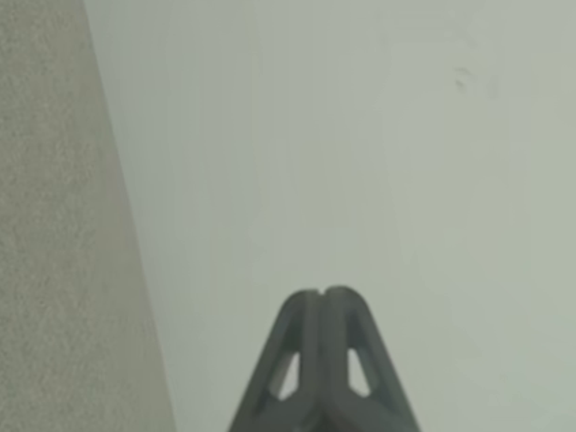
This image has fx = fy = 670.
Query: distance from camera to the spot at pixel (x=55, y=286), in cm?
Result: 30.7 cm or so.
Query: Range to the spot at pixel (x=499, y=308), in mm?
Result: The camera is 688 mm from the spot at pixel (x=499, y=308).
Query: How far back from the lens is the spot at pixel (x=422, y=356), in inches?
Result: The depth is 28.6 in.
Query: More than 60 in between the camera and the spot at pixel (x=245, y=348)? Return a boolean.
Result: false
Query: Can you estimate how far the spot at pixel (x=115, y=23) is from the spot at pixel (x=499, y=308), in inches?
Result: Close to 18.1 in.
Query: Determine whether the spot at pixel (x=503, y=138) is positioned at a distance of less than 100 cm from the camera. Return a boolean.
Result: true
